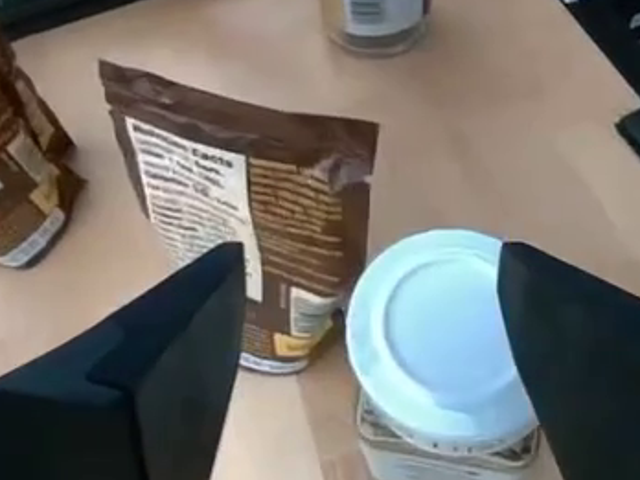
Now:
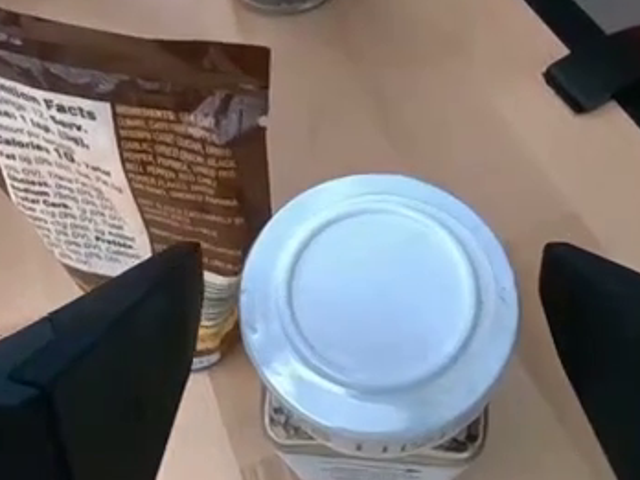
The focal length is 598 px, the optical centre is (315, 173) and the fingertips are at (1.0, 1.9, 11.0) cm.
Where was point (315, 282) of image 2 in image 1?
[407, 311]
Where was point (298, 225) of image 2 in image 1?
[395, 267]
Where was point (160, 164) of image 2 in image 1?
[280, 205]
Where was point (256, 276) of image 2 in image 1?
[361, 303]
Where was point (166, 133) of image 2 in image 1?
[287, 181]
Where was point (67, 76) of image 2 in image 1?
[212, 132]
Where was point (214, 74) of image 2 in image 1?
[332, 141]
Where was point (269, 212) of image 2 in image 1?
[366, 250]
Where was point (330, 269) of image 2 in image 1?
[419, 302]
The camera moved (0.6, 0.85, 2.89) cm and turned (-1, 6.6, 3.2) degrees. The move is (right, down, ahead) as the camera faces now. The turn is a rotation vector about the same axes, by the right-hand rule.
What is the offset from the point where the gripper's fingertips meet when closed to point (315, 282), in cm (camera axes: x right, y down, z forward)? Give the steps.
In image 1: (407, 311)
Lens distortion: small
With the camera's turn undone = (407, 311) rotated by (1, -6.6, -3.2) degrees = (344, 295)
Shift in x = 344 - 315 = 29 px
Pixels from centre = 344 - 315 = 29 px
Depth = (focal length * move right - pixels from centre * move ahead) / shift = (598 * 0.6 - 29 * 2.89) / 29 = (358.8 - 83.81) / 29 = 274.99 / 29 = 9.5 cm
Right of the camera = (x - centre x) * depth / focal length = (315 - 315) * 9.5 / 598 = 0.0 cm
Down from the camera = (y - centre y) * depth / focal length = (282 - 173) * 9.5 / 598 = 1.7 cm
Offset = (right, down, depth) - fingertips = (0.0, 1.7, 9.5) - (1.0, 1.9, 11.0) = (-1.0, -0.2, -1.5) cm
Between the fingers? yes
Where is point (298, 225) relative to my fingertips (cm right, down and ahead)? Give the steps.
In image 1: (395, 267)
Lens distortion: small
With the camera's turn undone = (395, 267) rotated by (1, -6.6, -3.2) degrees = (330, 253)
Shift in x = 330 - 298 = 32 px
Pixels from centre = 330 - 315 = 15 px
Depth = (focal length * move right - pixels from centre * move ahead) / shift = (598 * 0.6 - 15 * 2.89) / 32 = (358.8 - 43.35) / 32 = 315.45 / 32 = 9.9 cm
Right of the camera = (x - centre x) * depth / focal length = (298 - 315) * 9.9 / 598 = -0.3 cm
Down from the camera = (y - centre y) * depth / focal length = (225 - 173) * 9.9 / 598 = 0.9 cm
Offset = (right, down, depth) - fingertips = (-0.3, 0.9, 9.9) - (1.0, 1.9, 11.0) = (-1.3, -1.0, -1.1) cm
Between the fingers? maybe
